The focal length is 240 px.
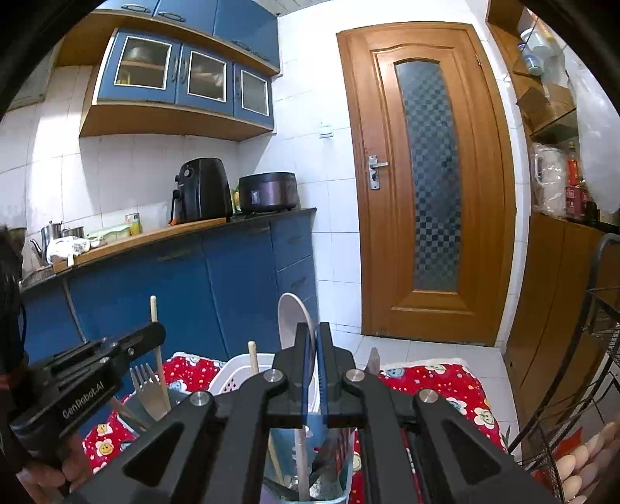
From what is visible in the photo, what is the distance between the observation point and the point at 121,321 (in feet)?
1.543

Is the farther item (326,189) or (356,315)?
(356,315)

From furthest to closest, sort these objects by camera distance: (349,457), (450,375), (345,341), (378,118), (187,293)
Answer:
1. (345,341)
2. (378,118)
3. (187,293)
4. (450,375)
5. (349,457)

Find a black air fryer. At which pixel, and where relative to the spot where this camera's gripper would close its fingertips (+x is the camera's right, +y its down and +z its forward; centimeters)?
[200, 192], offset (-45.8, -35.3, 74.0)

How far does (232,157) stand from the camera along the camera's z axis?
142.7 cm

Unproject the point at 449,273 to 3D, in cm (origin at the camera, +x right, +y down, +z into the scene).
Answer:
(74.2, 2.5, 112.0)

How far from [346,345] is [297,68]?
1.789 meters

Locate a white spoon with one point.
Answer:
(291,322)

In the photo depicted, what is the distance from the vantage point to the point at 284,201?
3.851 ft

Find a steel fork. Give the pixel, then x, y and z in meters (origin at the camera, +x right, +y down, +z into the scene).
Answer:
(147,388), at (-0.150, 0.110, 0.160)

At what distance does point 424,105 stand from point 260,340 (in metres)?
1.423

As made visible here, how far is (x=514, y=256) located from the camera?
0.906 metres

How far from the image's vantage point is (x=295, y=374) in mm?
84

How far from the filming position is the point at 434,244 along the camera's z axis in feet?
3.658

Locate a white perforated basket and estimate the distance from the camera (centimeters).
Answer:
[236,374], 29.0 centimeters

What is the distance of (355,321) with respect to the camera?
1.482m

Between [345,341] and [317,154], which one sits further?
[345,341]

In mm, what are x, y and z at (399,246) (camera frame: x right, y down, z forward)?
(472, -119, 1197)

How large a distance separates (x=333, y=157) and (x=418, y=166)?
47.8 cm

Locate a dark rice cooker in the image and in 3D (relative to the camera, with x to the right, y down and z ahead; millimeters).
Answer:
(267, 193), at (-215, -380, 1134)

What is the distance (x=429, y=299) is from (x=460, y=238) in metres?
0.379

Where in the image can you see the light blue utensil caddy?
(341, 461)

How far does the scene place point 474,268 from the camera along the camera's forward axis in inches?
40.74
